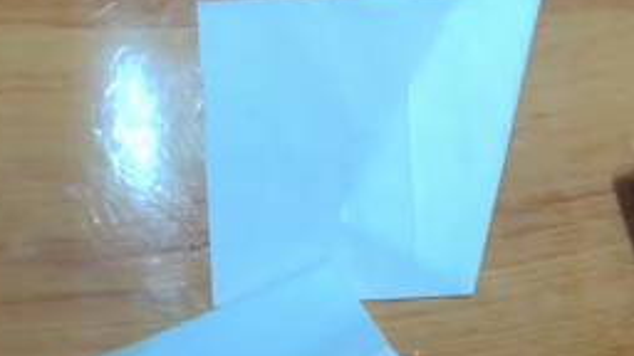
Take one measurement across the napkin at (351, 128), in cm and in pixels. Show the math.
Physical span ≈ 11.5 cm
Edges: (207, 137), (511, 119)
Span in the image = sqrt((511 - 207)^2 + (137 - 119)^2) = 305 px
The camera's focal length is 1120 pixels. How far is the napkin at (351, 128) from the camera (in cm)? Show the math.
Distance = focal length * physical span / span in the image = 1120 * 11.5 / 305 = 42.2 cm
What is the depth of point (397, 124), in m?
0.424
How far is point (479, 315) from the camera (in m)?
0.426
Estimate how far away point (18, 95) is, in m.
0.425
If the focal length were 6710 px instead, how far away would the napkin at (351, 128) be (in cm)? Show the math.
Distance = focal length * physical span / span in the image = 6710 * 11.5 / 305 = 253.0 cm
